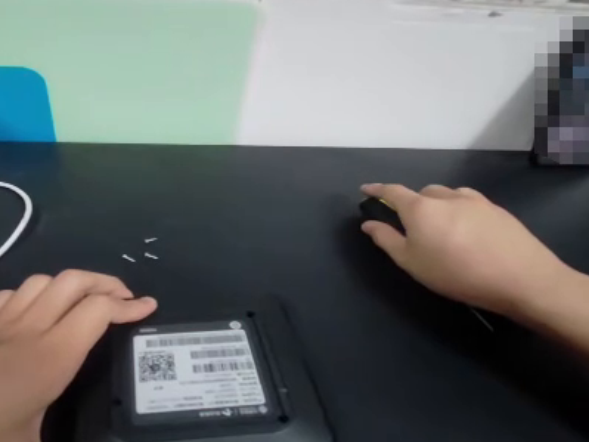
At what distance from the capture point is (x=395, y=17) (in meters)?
0.429

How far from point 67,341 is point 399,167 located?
0.416m

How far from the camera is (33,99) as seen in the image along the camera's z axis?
38.4 centimetres

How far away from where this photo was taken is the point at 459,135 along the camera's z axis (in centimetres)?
53.0

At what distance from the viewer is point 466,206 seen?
12.22 inches

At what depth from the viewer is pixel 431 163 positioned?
534 mm

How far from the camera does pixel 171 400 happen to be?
0.670 feet

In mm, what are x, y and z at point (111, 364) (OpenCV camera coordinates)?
(-86, 90, 210)

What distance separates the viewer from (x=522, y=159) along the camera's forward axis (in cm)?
55.0

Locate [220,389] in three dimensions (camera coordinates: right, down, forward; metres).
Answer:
(-0.034, 0.101, 0.215)

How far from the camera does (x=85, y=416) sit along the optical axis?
189 millimetres

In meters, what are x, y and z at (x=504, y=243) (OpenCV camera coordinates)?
(0.108, 0.015, 0.288)

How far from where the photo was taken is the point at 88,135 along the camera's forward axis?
0.432 metres
